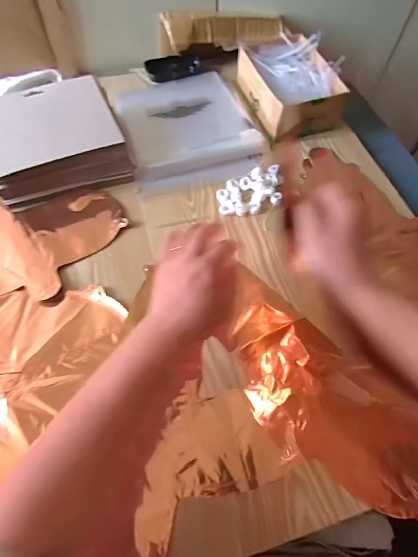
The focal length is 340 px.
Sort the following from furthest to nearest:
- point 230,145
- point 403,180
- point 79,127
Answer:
1. point 403,180
2. point 230,145
3. point 79,127

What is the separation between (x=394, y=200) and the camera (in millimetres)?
538

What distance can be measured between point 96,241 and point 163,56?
0.446m

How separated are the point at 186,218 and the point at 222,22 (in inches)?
17.27

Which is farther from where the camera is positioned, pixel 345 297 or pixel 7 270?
pixel 7 270

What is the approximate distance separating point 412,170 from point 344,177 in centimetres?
16.2

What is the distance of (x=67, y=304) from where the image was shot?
44.2 centimetres

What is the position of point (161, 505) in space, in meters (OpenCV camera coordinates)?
(-0.047, 0.227, 0.341)

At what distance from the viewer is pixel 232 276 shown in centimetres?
35.7

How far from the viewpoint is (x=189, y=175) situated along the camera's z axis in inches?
21.93

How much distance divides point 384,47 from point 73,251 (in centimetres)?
96.5

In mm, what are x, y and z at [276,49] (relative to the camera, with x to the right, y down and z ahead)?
(126, -425, 633)

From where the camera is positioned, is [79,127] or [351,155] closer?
[79,127]

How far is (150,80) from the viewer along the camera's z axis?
2.217 feet

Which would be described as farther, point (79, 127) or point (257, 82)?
point (257, 82)

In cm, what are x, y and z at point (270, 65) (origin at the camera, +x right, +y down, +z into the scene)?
(11.0, -38.3, 61.4)

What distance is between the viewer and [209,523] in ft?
1.098

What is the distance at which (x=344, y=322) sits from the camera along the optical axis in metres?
0.280

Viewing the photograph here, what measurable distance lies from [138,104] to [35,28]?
0.216 m

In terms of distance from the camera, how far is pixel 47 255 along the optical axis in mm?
477

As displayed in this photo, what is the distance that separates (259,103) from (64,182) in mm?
365

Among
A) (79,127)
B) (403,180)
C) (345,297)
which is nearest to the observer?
(345,297)

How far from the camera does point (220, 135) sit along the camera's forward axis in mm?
587
